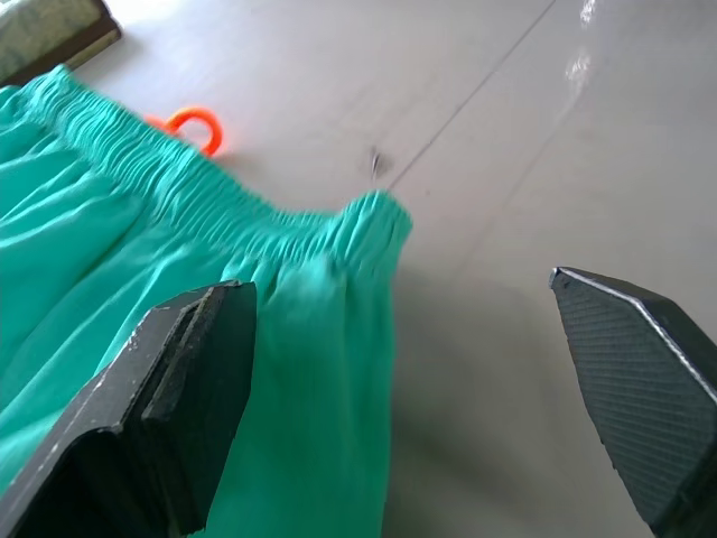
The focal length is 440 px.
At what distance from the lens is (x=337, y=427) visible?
82 millimetres

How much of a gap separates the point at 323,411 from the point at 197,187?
81mm

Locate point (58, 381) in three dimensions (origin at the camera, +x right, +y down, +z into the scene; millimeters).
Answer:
(-68, 26, 98)

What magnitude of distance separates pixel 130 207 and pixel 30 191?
0.129 ft

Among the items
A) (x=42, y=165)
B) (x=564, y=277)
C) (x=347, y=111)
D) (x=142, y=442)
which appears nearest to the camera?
(x=142, y=442)

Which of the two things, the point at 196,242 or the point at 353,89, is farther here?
the point at 353,89

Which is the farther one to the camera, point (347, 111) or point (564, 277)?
point (347, 111)

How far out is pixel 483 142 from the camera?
175 millimetres

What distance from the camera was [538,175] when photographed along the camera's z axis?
15.5 centimetres

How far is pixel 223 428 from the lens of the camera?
7.2 centimetres

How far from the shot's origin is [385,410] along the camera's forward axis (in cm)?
9.3

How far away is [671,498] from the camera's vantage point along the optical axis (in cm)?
6.3

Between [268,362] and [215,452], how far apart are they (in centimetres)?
2.5

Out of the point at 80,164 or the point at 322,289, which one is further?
the point at 80,164

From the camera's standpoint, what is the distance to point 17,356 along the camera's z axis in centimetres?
10.4

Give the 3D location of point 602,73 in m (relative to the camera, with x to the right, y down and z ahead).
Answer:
(0.100, -0.080, 0.179)

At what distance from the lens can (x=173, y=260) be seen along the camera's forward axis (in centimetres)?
11.5

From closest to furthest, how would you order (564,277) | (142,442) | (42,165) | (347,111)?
1. (142,442)
2. (564,277)
3. (42,165)
4. (347,111)

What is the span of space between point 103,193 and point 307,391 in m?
0.096

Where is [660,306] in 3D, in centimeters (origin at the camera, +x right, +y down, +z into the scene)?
(5.0, 0.6, 7.2)

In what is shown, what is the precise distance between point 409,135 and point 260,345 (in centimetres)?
12.1

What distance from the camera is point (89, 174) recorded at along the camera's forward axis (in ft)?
0.456

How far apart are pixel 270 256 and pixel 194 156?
0.052 m
